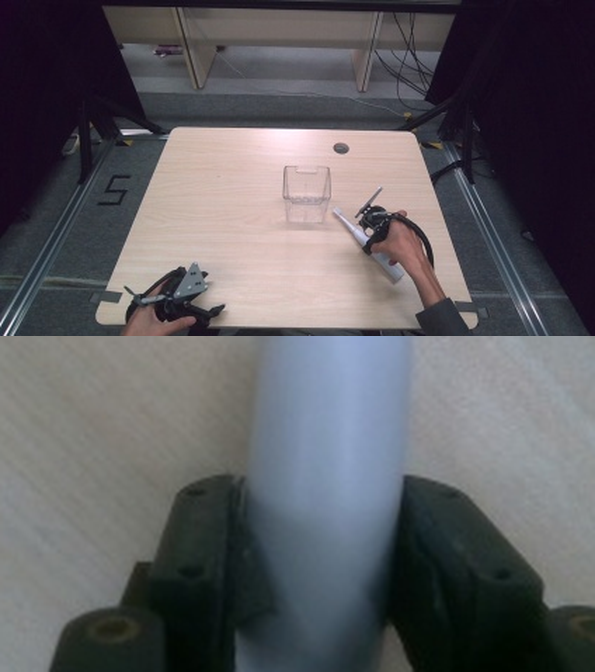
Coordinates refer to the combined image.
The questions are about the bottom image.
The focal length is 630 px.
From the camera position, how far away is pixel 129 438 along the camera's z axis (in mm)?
115

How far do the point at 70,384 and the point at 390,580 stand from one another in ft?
0.220

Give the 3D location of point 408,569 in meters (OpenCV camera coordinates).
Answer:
(0.015, 0.009, 0.089)

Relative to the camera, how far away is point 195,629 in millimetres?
72

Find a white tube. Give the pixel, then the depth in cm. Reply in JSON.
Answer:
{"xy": [329, 397], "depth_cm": 8.4}

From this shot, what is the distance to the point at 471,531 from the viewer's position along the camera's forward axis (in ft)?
0.274

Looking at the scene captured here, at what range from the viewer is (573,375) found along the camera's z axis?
12.0cm

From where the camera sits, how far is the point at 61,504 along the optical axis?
0.383 feet

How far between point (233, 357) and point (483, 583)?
6.4 cm

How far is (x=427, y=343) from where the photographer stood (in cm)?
11.7

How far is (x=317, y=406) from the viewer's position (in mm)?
85

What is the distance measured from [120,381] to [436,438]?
0.060 meters

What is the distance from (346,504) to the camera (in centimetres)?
8.7

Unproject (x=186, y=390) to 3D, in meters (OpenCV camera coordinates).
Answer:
(-0.020, -0.021, 0.115)

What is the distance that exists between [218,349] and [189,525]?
1.75 inches

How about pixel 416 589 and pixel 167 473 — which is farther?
pixel 167 473

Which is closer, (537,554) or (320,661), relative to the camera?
(320,661)
